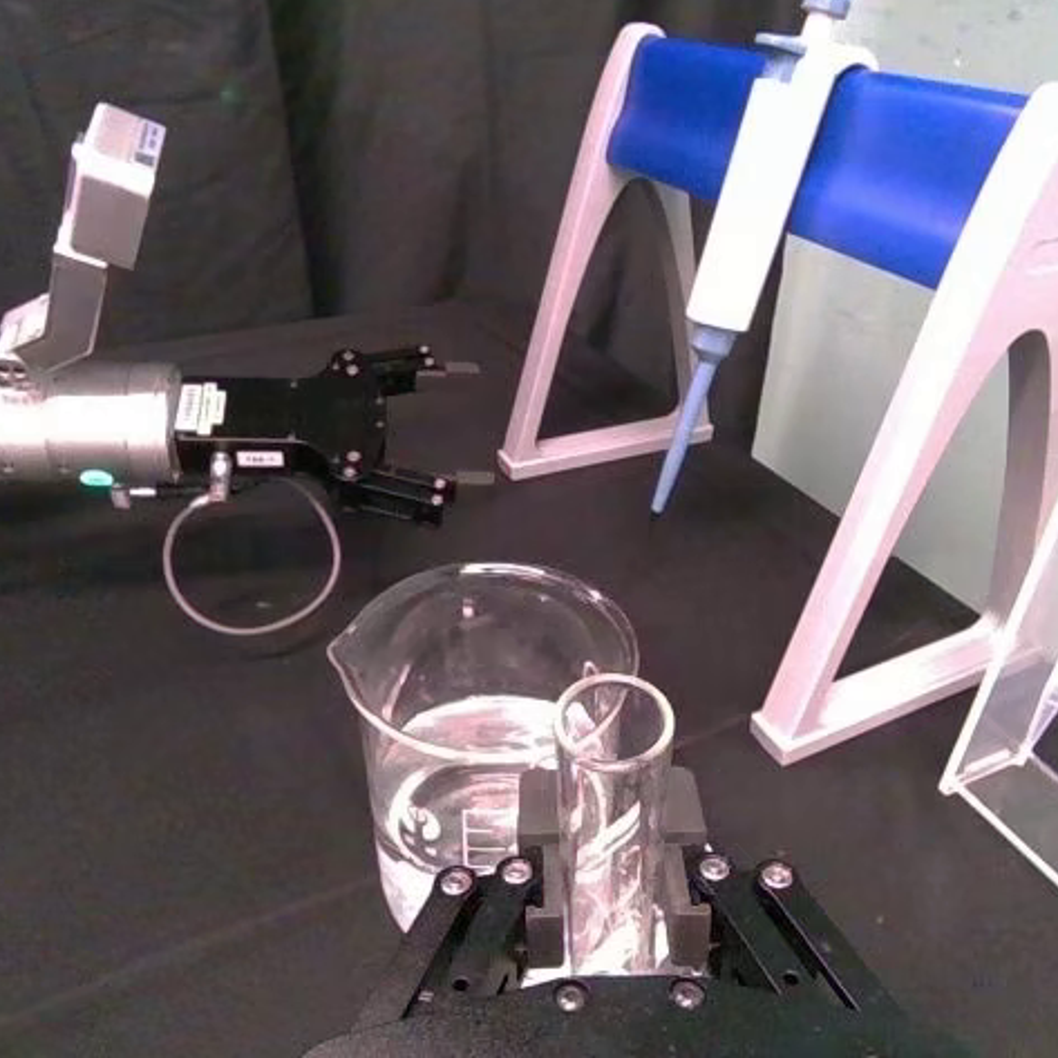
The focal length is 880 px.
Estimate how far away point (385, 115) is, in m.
0.78
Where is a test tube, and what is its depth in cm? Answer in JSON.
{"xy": [613, 846], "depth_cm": 14.0}
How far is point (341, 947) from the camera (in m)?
0.32
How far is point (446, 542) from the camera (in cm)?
53.6
